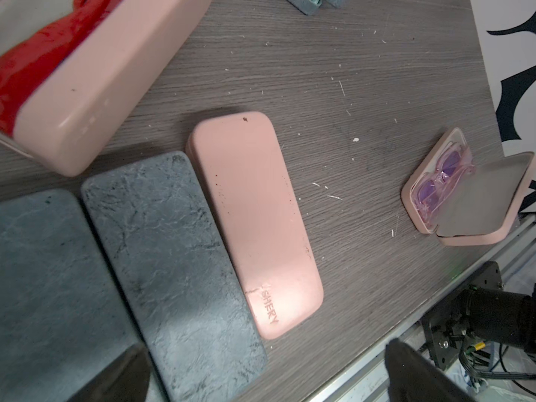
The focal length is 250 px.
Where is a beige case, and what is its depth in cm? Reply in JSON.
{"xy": [478, 211], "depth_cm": 30.5}
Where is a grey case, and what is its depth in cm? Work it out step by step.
Position in the image: (146, 203)
Edge pixels: (129, 165), (229, 401)
Size in the image = √((229 − 129)² + (401 − 165)²) = 256 px
Physical size ≈ 15.6 cm
Distance = focal length × physical size ÷ size in the image = 250 × 15.6 ÷ 256 = 15.2 cm
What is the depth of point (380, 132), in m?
0.314
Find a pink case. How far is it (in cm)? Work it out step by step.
Position in the image: (233, 147)
Edge pixels: (220, 117), (302, 320)
Size in the image = √((302 − 220)² + (320 − 117)²) = 219 px
Physical size ≈ 15.9 cm
Distance = focal length × physical size ÷ size in the image = 250 × 15.9 ÷ 219 = 18.2 cm
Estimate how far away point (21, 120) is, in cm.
9.4
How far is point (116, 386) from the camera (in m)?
0.076
